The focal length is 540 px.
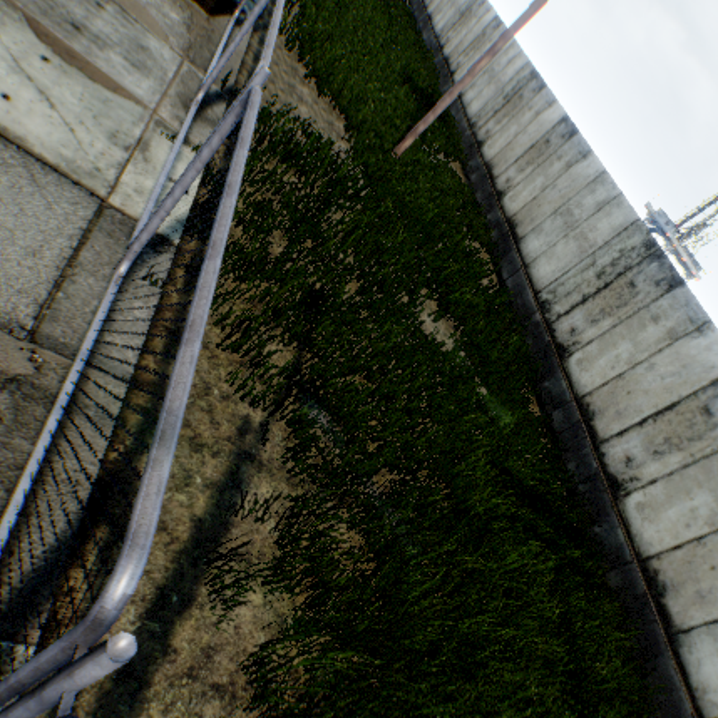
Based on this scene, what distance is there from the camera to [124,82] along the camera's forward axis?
6981mm

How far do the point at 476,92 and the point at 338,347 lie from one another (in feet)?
63.6

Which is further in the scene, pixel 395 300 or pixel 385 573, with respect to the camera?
pixel 395 300

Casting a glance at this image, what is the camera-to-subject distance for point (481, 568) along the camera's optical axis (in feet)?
18.4

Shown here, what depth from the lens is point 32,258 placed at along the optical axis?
457cm

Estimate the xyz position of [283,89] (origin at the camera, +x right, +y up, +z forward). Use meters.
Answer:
(-1.37, 5.17, 11.26)

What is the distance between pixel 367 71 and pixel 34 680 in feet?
52.5

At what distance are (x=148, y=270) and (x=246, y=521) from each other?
2519 millimetres

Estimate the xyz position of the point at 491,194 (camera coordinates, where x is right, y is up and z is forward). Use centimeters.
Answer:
(438, 525, 1758)

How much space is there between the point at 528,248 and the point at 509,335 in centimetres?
456

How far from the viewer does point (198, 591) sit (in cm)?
396

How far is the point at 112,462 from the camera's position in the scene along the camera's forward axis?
13.6ft

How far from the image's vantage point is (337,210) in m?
8.98

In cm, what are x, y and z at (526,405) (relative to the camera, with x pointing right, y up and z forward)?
(345, -97, 1058)

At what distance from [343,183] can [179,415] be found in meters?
8.56

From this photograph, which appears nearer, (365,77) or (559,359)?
(559,359)

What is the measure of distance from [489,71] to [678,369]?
1744 centimetres

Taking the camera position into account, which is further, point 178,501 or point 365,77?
point 365,77

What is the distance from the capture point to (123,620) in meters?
3.53

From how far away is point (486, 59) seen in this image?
12.0m

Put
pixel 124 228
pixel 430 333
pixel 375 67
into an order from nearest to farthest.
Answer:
pixel 124 228 < pixel 430 333 < pixel 375 67

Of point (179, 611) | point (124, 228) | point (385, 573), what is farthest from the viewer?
point (124, 228)

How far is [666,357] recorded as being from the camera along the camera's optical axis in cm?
978
